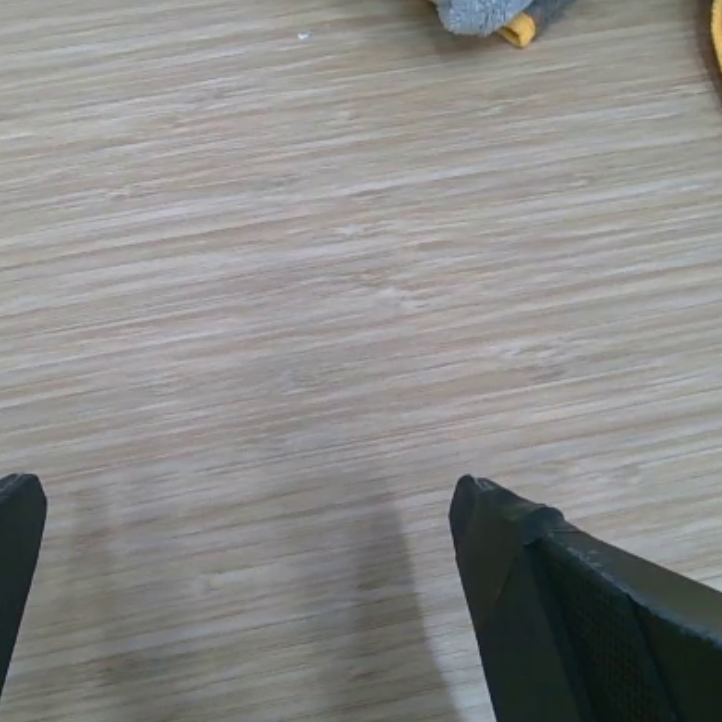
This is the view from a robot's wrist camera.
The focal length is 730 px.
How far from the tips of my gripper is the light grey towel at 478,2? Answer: 180mm
